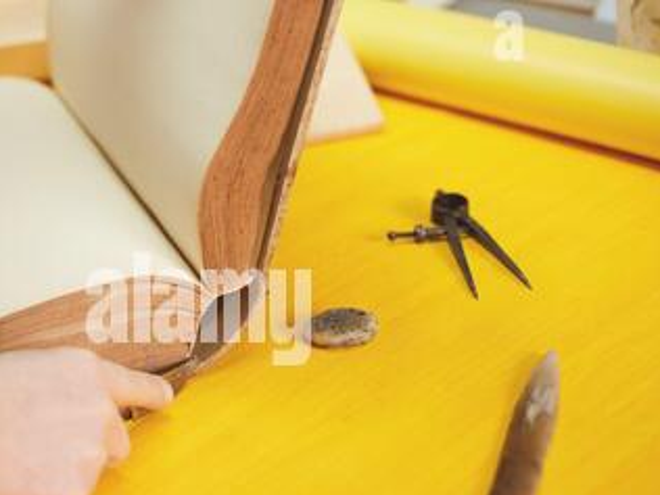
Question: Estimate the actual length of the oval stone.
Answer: About 4.2 cm.

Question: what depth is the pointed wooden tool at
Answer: Somewhere near 80.3 cm.

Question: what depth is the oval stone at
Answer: Estimated at 90.2 cm.

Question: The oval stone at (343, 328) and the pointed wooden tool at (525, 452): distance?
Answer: 15.1 cm or so.

